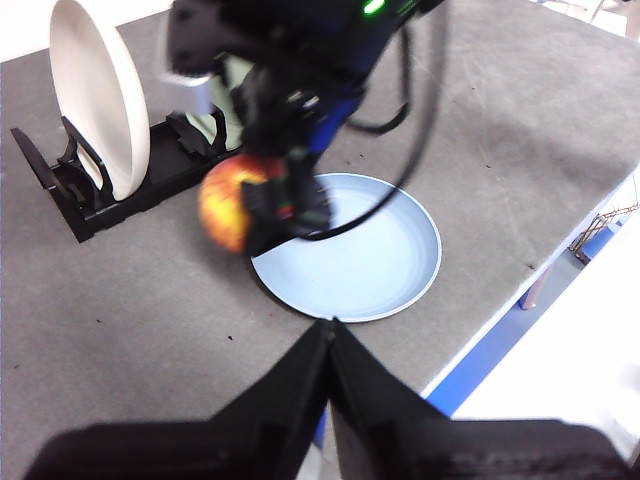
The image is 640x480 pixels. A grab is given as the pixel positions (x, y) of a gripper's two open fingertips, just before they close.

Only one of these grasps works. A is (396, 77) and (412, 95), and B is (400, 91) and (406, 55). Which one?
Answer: B

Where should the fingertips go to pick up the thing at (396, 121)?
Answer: [[394, 81], [415, 86]]

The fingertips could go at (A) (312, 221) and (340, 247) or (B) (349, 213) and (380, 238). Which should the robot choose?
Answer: B

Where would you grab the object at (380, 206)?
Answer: [[359, 206], [385, 232]]

